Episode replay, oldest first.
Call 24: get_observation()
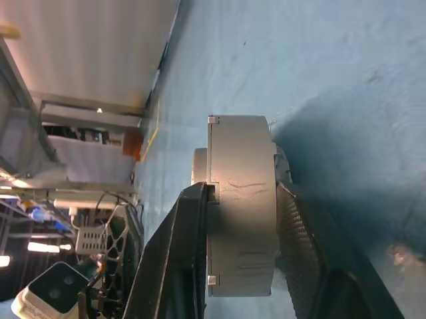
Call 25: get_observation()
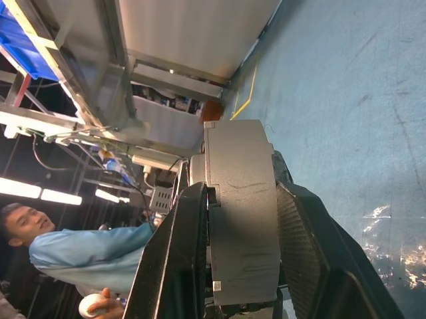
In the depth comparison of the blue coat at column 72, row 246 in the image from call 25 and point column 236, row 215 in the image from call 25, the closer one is point column 236, row 215 in the image from call 25.
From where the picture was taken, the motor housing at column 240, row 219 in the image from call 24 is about 9.2 centimetres away.
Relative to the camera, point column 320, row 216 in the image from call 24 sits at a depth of 7.1 centimetres.
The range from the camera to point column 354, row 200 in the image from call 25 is 22.4 centimetres.
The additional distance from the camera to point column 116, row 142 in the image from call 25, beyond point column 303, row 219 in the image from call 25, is 87.4 centimetres.
